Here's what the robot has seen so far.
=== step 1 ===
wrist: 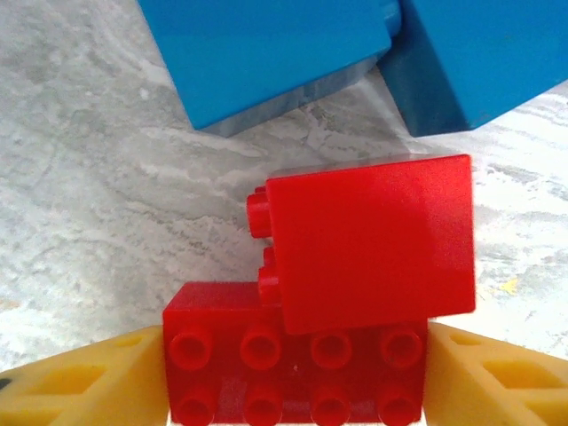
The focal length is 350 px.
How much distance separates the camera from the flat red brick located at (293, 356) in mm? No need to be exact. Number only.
83

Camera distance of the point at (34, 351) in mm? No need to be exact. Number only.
104

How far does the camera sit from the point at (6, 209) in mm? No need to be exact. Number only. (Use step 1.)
97

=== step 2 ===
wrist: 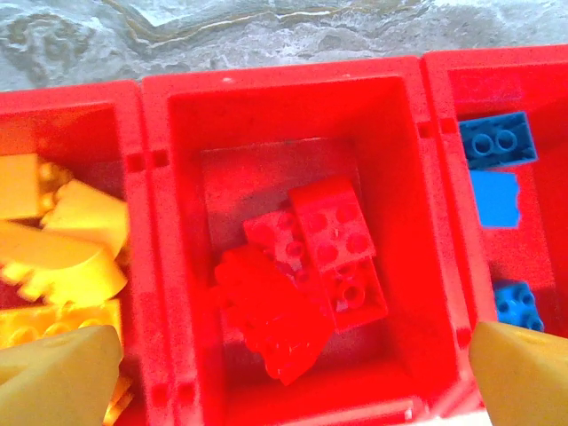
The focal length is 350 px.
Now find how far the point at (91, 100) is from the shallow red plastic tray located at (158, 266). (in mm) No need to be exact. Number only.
71

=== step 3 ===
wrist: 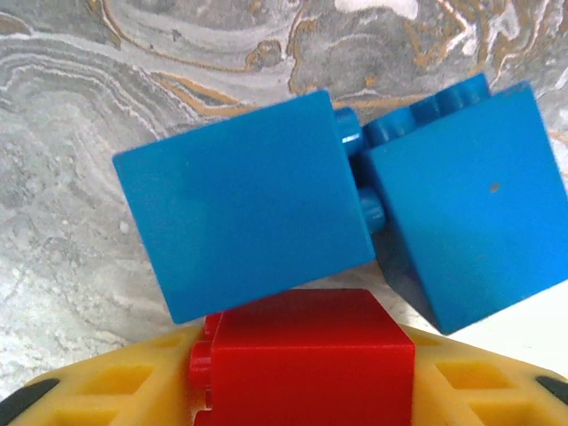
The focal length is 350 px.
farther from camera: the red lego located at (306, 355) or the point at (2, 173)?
point at (2, 173)

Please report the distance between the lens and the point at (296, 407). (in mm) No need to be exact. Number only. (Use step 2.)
174

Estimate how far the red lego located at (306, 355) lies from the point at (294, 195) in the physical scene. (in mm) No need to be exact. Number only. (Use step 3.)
30

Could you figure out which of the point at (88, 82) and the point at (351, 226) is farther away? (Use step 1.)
point at (88, 82)

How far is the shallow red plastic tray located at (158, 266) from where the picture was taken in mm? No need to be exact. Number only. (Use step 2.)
132

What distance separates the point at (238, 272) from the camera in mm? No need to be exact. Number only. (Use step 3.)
61

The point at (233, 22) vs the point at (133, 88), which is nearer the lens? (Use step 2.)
point at (133, 88)

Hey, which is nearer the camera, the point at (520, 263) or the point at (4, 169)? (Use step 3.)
point at (520, 263)

